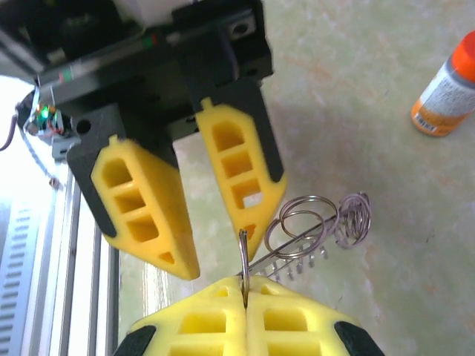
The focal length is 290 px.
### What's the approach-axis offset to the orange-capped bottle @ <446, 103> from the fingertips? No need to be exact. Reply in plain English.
Projected onto the approach axis, the distance from the fingertips to the orange-capped bottle @ <446, 103> comes to 23cm.

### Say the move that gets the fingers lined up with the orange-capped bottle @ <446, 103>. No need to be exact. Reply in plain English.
The alignment correction needed for the orange-capped bottle @ <446, 103> in the gripper's own frame is 21cm right and 2cm up.

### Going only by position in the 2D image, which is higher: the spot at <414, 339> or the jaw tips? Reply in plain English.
The jaw tips are higher in the 2D image.

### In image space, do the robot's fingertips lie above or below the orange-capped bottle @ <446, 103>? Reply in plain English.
The robot's fingertips appear below the orange-capped bottle @ <446, 103> in the image.

